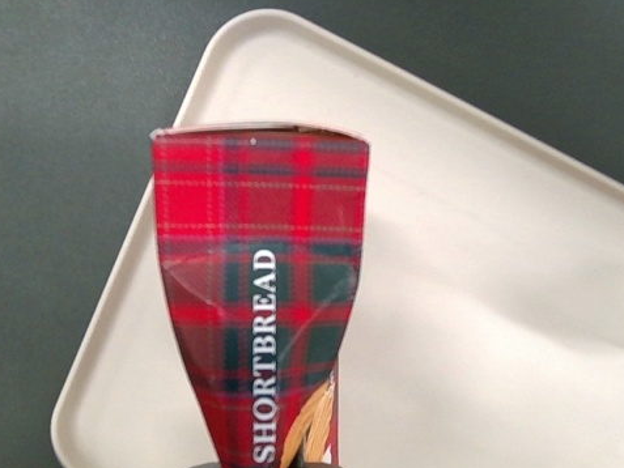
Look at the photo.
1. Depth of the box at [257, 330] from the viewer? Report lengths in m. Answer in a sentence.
The range from the camera to the box at [257, 330] is 0.094 m.
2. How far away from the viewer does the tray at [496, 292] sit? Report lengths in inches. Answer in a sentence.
The tray at [496, 292] is at a depth of 11.4 in.
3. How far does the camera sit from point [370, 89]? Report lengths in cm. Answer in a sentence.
Point [370, 89] lies at roughly 27.4 cm from the camera.
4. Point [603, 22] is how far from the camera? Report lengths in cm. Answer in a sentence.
The estimated depth of point [603, 22] from the camera is 28.6 cm.
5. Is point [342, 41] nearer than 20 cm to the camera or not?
No.
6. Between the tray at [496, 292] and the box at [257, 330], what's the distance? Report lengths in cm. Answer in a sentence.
The real-world distance between the tray at [496, 292] and the box at [257, 330] is approximately 22.7 cm.
